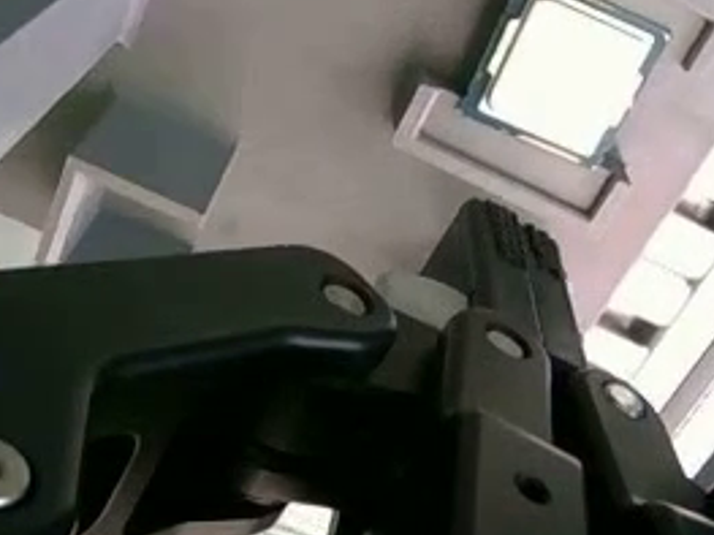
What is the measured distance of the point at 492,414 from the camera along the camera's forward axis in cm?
10.6

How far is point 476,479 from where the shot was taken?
0.090 m

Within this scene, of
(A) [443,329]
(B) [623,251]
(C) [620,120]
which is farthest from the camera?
(B) [623,251]

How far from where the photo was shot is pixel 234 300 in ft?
0.352

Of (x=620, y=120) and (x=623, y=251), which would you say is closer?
(x=620, y=120)

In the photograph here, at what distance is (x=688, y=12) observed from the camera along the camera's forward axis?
0.244m

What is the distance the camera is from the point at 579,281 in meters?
0.291

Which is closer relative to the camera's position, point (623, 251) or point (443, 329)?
point (443, 329)

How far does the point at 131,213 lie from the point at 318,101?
0.190 feet

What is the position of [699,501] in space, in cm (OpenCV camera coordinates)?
(3.8, 2.6, 11.6)

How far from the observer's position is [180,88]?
27.5 centimetres

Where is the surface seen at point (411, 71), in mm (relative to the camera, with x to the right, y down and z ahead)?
(14, -48, 267)

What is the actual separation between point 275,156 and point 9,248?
0.085 m

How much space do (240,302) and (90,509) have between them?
2.4 centimetres

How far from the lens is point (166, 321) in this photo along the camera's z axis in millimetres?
100

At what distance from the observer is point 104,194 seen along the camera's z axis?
26.1 cm

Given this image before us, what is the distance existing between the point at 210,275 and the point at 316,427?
0.019 metres

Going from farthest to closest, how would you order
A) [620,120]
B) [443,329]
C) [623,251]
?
[623,251]
[620,120]
[443,329]

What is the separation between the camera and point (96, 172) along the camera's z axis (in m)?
0.244

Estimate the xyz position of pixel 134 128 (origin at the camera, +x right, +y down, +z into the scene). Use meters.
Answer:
(-0.053, -0.033, 0.265)

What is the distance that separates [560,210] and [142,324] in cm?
18.4

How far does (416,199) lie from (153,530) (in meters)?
0.185
